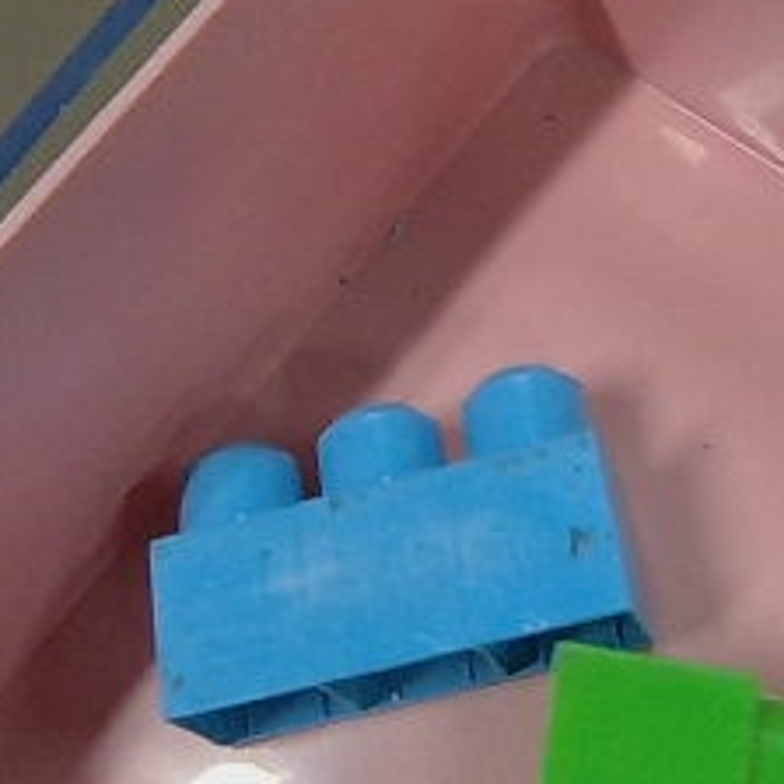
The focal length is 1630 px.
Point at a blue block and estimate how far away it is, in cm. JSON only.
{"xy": [432, 575], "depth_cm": 31.7}
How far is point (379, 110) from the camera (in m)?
0.360
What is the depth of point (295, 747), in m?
0.345
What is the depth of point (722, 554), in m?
0.345
